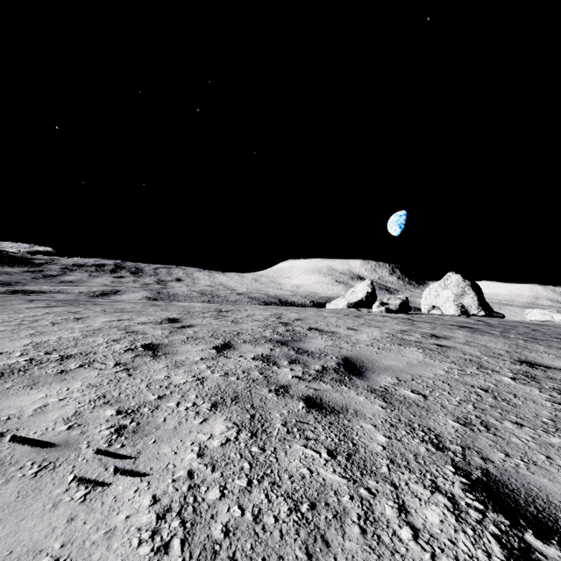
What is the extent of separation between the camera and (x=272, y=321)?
8438 mm

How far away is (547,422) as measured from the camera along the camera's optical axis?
90.4 inches

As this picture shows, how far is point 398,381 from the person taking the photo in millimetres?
3084

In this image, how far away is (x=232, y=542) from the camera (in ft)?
3.62

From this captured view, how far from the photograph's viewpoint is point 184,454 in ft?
5.32

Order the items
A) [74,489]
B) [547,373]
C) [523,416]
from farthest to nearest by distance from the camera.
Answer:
[547,373] → [523,416] → [74,489]

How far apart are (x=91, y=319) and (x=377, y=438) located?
23.4ft

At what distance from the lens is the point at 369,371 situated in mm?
3428

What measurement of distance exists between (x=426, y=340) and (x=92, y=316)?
814cm

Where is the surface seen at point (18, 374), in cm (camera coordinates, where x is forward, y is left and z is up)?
(280, 261, -94)

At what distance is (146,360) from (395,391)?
284 cm

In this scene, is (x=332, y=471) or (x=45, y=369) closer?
(x=332, y=471)

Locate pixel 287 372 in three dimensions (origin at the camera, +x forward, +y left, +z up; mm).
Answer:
(3244, -86, -1059)

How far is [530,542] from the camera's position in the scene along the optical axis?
116 cm

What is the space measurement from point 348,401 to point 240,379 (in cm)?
110

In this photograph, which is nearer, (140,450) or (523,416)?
(140,450)

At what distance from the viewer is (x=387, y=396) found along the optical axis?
8.64 ft

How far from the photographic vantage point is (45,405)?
217 centimetres

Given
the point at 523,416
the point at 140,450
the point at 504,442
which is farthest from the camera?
the point at 523,416

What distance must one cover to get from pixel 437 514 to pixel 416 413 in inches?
43.7

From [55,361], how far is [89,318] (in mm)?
4230

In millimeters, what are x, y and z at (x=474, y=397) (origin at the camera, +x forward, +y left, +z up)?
(2760, -1910, -1151)

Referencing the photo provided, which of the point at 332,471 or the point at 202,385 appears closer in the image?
the point at 332,471
